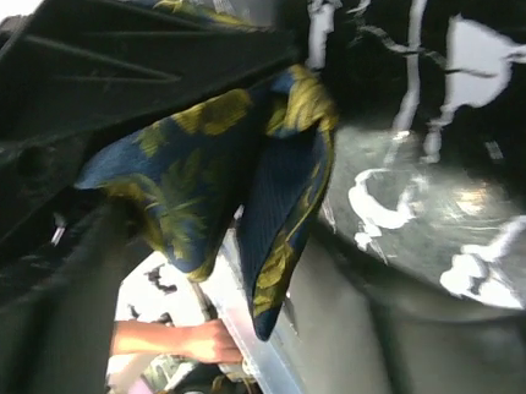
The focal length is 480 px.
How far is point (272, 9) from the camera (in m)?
0.155
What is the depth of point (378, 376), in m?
0.069
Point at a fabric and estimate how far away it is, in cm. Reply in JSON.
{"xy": [251, 148], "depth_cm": 13.2}
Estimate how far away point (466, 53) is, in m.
0.090
